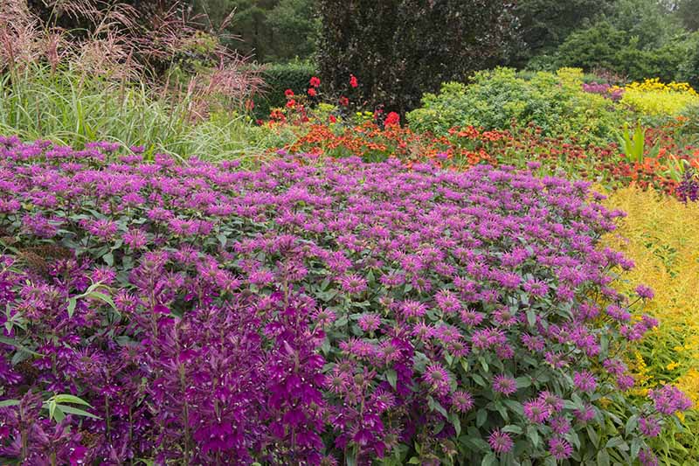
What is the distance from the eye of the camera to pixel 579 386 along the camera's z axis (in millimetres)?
1907

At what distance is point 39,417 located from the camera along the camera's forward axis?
1450 mm

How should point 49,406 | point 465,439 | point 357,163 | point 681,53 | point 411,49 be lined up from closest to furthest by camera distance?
point 49,406 < point 465,439 < point 357,163 < point 411,49 < point 681,53

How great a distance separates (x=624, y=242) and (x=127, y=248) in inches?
97.2

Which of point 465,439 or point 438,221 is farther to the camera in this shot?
point 438,221

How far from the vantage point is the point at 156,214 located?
2146mm

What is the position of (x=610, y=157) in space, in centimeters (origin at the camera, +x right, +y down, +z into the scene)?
(273, -79, 583)

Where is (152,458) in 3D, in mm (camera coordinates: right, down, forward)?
(-565, 646, 1597)

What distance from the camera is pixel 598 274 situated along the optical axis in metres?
2.24

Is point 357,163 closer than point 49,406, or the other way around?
point 49,406

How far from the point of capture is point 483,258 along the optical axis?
2205 millimetres

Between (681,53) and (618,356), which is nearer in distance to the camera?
(618,356)

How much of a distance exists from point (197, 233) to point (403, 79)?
26.6 ft

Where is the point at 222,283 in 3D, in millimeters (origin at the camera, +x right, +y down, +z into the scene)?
(-416, 166, 1824)

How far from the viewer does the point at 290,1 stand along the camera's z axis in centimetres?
2750

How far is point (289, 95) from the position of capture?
25.7 feet

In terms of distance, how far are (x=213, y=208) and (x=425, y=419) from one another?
116 centimetres

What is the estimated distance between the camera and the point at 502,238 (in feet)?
8.08

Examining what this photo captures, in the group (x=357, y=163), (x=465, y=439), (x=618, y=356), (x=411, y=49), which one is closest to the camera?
(x=465, y=439)

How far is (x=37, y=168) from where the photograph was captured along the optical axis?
2.51 metres

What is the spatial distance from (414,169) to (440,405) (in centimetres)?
199

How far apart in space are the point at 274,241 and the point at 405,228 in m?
0.68

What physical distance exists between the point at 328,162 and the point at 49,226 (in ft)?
6.84
